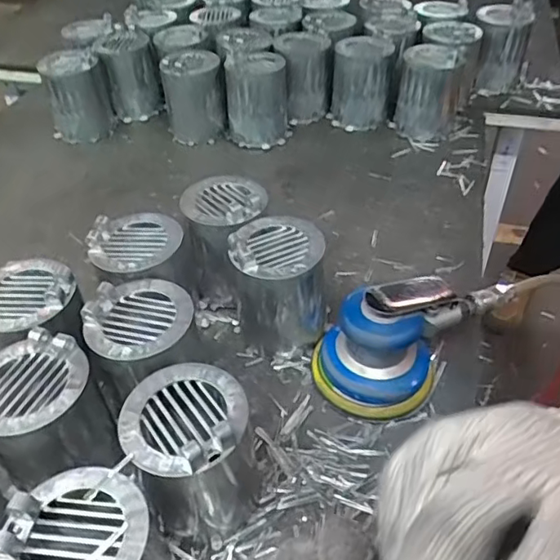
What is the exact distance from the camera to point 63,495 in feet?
1.138

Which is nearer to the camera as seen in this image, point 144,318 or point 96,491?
point 96,491

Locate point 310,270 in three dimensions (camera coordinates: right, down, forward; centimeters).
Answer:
(2.7, -0.8, 49.1)

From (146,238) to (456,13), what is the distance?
2.299 feet

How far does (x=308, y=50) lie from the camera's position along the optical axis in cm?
86.9

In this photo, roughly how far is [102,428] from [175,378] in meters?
0.091

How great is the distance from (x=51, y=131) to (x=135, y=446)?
2.247 feet

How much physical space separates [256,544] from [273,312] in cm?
19.2

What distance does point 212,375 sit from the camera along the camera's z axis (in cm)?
40.4

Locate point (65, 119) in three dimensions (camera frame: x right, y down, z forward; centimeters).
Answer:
(-33.9, -25.4, 88.5)

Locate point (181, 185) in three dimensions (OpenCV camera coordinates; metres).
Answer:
(-0.139, -0.134, 0.793)

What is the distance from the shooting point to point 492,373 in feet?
5.117

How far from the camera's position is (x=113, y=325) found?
454 millimetres

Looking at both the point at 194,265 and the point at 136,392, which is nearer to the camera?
the point at 136,392

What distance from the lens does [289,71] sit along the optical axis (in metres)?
0.877

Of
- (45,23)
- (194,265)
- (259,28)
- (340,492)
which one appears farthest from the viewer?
(45,23)

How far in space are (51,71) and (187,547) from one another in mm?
715

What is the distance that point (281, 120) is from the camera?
0.892 m

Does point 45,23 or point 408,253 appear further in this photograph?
point 45,23

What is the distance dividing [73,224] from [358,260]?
1.238ft

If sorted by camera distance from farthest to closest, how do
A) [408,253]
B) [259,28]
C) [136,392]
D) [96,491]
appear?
[259,28], [408,253], [136,392], [96,491]

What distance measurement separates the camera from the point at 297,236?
52.6 cm

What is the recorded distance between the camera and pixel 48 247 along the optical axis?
0.719 meters
